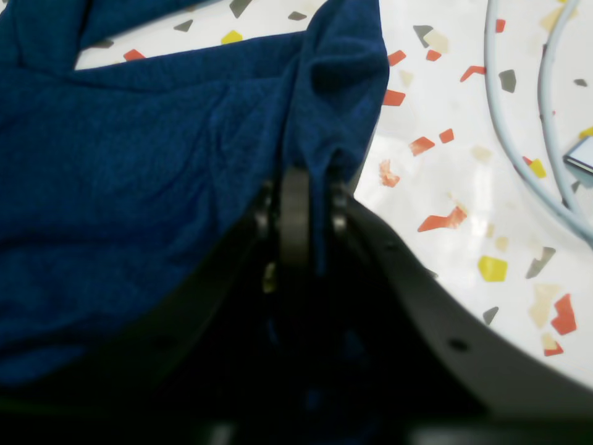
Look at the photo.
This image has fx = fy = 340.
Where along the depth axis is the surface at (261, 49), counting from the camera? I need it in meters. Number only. 0.147
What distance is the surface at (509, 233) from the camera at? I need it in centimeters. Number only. 13.9
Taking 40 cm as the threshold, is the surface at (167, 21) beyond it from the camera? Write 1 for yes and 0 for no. 0
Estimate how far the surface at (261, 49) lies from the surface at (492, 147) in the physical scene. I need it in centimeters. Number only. 10.8
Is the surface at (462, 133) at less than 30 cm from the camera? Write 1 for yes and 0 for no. 1
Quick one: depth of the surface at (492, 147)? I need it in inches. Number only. 5.6
